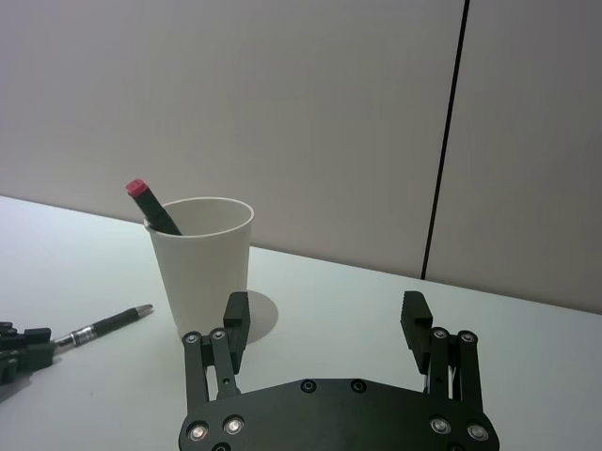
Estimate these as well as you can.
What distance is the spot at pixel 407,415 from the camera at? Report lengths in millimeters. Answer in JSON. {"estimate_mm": 104}
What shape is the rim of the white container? Round
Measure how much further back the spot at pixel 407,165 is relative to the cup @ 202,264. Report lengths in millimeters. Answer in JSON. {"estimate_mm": 117}
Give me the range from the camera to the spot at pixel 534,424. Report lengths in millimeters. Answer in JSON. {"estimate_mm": 263}
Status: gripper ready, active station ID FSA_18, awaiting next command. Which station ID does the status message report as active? The active station ID is FSA_18.
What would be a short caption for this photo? Robot gripper facing a white table
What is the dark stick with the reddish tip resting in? It is resting in the white cup.
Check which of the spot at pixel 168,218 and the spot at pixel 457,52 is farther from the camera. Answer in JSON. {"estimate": "spot at pixel 457,52"}
